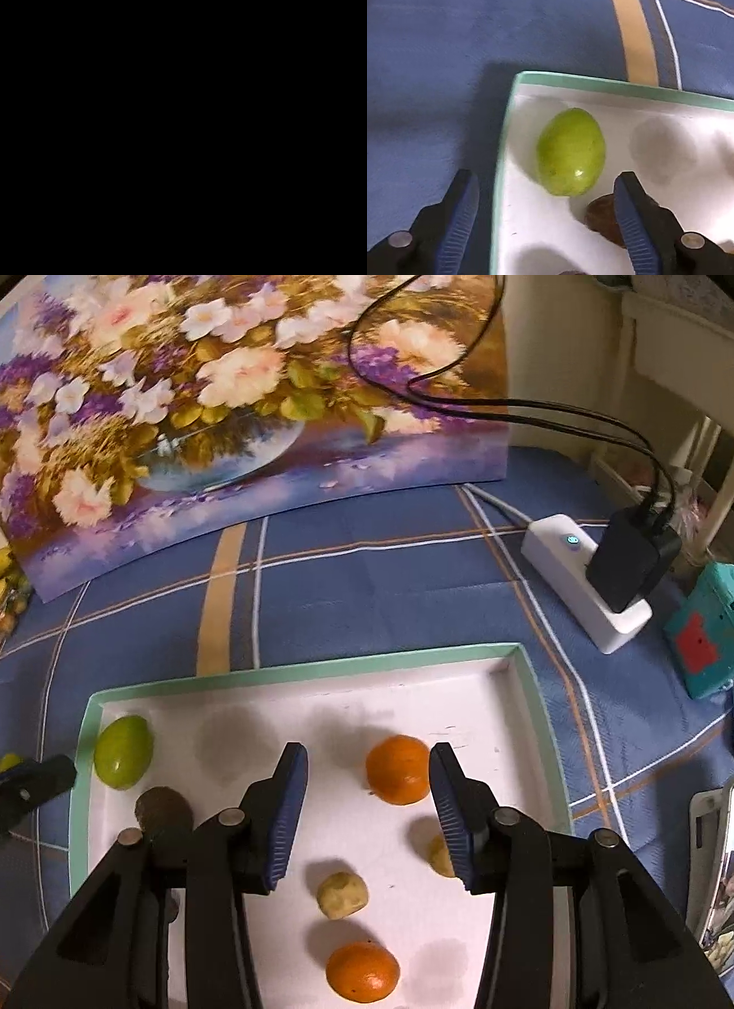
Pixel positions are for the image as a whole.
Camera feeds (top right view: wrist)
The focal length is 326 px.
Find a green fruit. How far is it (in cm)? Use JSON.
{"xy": [570, 152], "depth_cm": 16.3}
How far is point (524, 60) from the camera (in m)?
0.213
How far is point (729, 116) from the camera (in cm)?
23.0
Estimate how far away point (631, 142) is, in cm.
21.0
